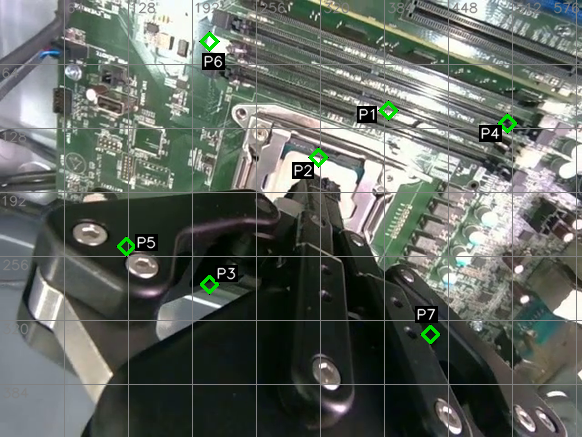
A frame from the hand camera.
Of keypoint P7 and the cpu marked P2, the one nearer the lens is keypoint P7.
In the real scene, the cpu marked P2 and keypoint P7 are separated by 105 mm, point to point.
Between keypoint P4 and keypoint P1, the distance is 56 mm.
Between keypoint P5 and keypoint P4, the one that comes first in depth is keypoint P5.
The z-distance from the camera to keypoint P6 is 154 mm.
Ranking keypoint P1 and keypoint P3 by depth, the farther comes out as keypoint P1.
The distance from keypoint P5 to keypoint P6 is 115 mm.
